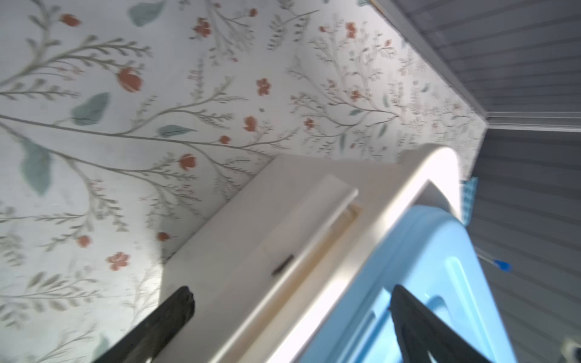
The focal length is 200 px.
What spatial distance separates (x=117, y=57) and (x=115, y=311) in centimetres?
21.5

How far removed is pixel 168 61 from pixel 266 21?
0.104 m

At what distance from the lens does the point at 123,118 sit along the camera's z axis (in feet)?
0.548

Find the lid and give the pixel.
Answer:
[441, 283]

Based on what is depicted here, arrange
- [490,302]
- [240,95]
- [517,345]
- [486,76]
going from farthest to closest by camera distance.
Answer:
1. [517,345]
2. [486,76]
3. [240,95]
4. [490,302]

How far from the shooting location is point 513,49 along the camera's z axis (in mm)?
355

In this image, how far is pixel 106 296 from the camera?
19.1 centimetres

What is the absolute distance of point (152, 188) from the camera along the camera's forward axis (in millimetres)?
190

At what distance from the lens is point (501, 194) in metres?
0.622

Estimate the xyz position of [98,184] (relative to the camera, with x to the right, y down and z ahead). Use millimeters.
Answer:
(-160, 2, 169)

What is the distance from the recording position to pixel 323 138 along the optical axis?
285mm

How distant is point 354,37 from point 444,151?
0.223m

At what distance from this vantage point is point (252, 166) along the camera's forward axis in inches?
9.38

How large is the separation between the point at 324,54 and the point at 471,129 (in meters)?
0.541

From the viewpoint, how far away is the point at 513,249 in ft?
1.942

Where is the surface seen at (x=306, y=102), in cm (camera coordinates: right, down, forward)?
(2.0, -9.3, 25.7)

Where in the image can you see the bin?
[251,235]

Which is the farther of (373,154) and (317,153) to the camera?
(373,154)

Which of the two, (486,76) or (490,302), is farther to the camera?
(486,76)
